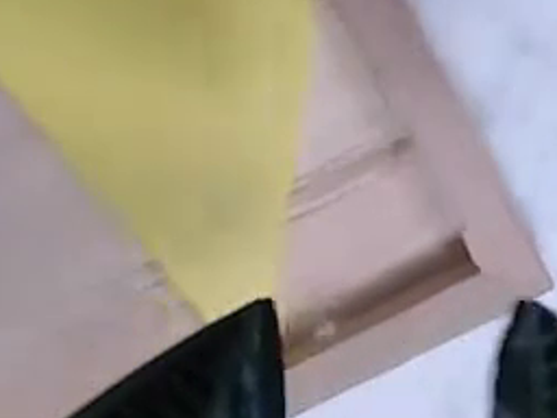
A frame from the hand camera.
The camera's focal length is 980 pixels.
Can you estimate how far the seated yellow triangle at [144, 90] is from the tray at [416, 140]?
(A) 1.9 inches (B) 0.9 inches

(A) 1.9 inches

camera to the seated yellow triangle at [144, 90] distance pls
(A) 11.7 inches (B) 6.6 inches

(B) 6.6 inches

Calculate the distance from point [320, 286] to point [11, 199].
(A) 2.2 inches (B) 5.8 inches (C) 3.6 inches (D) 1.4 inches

(A) 2.2 inches

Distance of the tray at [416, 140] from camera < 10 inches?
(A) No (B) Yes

(B) Yes

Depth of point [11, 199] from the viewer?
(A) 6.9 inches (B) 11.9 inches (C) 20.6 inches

(A) 6.9 inches

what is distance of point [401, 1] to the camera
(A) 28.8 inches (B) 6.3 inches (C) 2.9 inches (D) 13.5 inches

(B) 6.3 inches

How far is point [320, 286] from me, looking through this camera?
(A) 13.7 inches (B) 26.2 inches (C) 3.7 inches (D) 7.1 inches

(D) 7.1 inches

